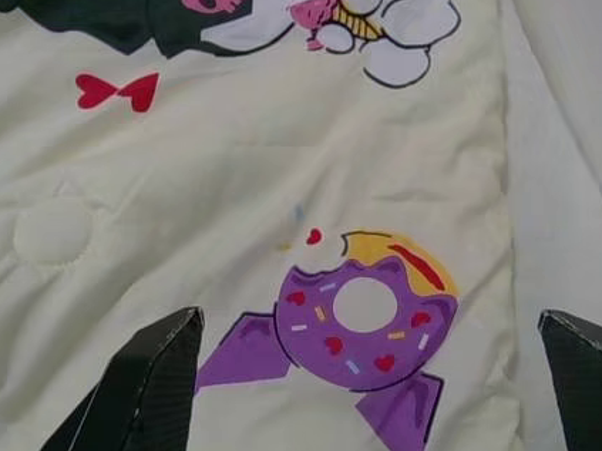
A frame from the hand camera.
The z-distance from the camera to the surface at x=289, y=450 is 0.237 metres.
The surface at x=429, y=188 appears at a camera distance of 0.313 metres.
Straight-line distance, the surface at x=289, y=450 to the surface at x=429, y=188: 0.156 metres.
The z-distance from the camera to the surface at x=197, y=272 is 0.276 metres.
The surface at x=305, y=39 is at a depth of 0.351 metres.
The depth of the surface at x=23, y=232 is 0.270 metres.
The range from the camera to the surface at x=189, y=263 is 0.278 metres.
